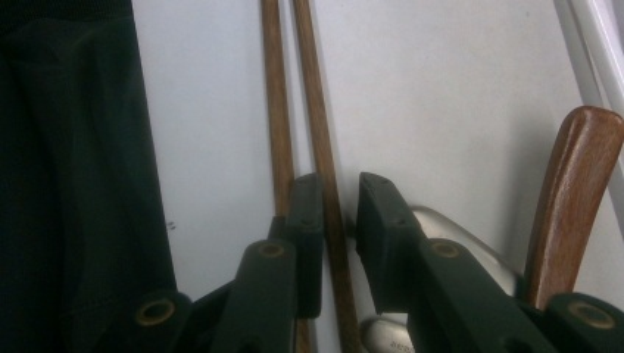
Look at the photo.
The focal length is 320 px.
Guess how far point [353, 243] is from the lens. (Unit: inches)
approx. 3.9 in
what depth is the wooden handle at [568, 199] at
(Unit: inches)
approx. 3.7 in
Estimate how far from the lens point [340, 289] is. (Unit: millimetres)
approx. 110 mm
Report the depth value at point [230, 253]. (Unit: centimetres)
approx. 11.2 cm
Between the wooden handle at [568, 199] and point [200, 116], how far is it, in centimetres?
approx. 12.2 cm
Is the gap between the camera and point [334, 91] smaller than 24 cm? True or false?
true
